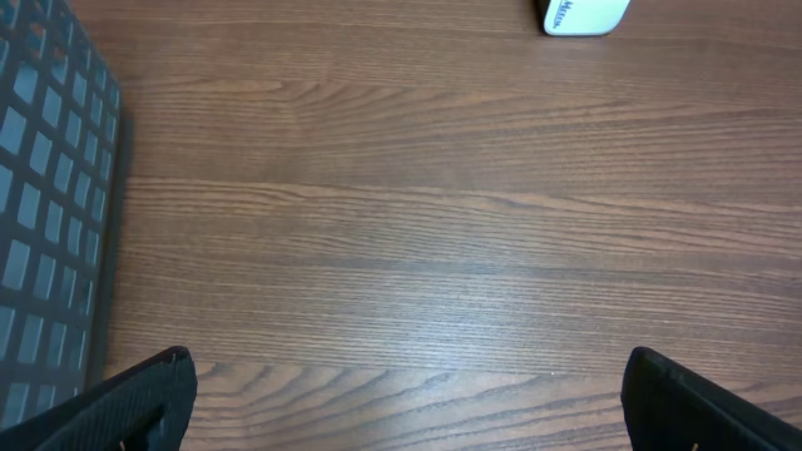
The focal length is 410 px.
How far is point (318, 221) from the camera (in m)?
0.369
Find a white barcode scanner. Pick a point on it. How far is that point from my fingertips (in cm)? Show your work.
Where the fingertips would meet: at (398, 370), depth: about 9.5 cm
White barcode scanner: at (574, 18), depth: about 45.1 cm
Forward = object depth - fingertip depth = 45.1 - 9.5 = 35.6 cm
Right of the fingertips: about 19.4 cm
Down from the fingertips: about -26.7 cm
Distance = sqrt(forward^2 + right^2 + down^2) = sqrt(35.6^2 + 19.4^2 + (-26.7)^2) = 48.5 cm
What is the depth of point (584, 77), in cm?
44.9
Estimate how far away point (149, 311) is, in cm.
33.1
